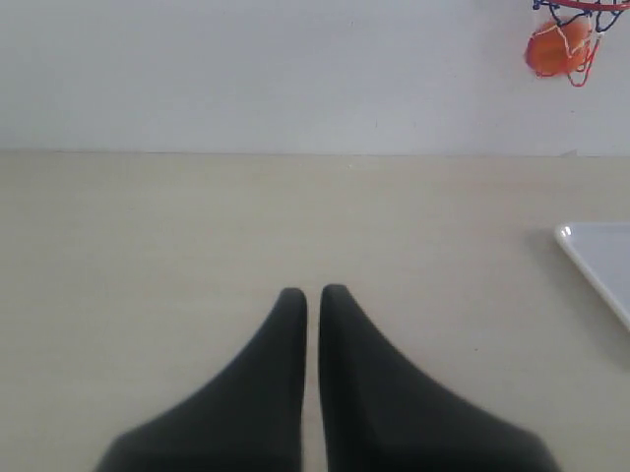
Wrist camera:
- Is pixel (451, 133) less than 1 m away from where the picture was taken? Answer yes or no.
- Yes.
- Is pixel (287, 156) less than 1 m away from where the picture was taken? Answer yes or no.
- Yes.
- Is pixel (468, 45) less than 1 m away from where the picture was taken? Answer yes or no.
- Yes.
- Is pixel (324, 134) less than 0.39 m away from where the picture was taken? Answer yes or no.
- No.
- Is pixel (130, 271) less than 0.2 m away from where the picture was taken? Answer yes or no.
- No.
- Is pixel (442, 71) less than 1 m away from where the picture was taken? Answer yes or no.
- Yes.
